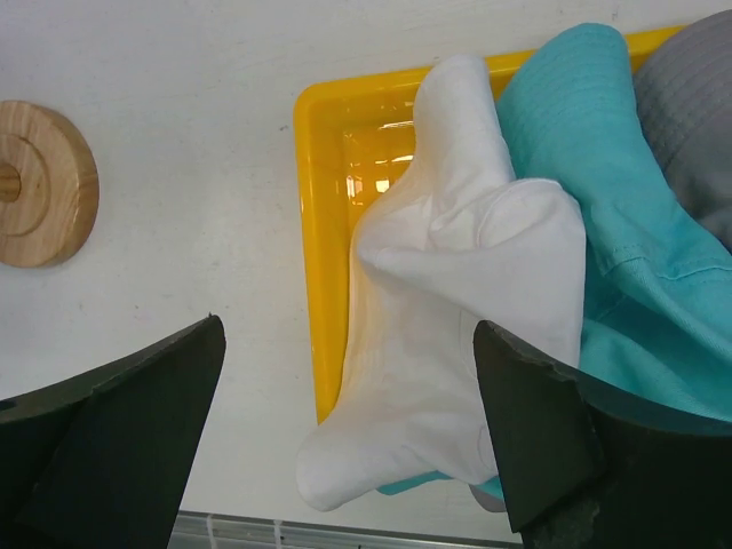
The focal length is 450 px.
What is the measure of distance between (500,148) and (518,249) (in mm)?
74

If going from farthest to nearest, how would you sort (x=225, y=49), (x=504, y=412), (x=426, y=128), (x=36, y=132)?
1. (x=36, y=132)
2. (x=225, y=49)
3. (x=426, y=128)
4. (x=504, y=412)

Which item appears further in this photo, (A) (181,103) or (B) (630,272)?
(A) (181,103)

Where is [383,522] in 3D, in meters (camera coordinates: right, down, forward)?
(0.015, 0.204, 0.378)

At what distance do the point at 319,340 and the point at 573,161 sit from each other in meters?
0.190

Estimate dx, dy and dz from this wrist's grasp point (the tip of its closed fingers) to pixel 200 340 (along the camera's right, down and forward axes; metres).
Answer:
(-0.042, 0.001, -0.019)

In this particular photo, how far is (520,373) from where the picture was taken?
4.18 inches

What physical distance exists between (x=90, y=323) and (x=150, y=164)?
0.169m

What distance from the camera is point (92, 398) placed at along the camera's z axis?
81 millimetres

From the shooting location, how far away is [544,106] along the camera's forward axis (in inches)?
8.92

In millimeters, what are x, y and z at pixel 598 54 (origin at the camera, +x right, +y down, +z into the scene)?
(115, -113, 220)

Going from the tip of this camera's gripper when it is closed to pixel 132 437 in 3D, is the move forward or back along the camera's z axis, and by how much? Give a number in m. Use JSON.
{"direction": "back", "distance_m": 0.057}

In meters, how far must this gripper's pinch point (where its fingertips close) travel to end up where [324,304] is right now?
0.161

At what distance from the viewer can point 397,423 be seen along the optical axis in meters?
0.235

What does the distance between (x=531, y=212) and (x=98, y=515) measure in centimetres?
17.9

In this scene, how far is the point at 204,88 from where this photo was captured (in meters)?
0.376

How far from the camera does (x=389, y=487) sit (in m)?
0.274

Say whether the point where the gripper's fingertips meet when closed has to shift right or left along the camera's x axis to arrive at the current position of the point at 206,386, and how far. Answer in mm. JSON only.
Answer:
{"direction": "left", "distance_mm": 42}

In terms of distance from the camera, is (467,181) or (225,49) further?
(225,49)

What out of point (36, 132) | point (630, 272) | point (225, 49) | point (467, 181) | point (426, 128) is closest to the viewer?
point (630, 272)

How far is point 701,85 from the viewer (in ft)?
0.691

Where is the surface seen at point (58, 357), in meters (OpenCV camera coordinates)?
(-0.313, 0.078, 0.452)

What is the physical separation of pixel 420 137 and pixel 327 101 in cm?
6.5

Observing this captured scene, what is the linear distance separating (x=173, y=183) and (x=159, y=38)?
0.406ft

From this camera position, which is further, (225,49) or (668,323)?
(225,49)

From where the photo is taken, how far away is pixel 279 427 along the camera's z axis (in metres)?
0.393

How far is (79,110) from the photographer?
0.411m
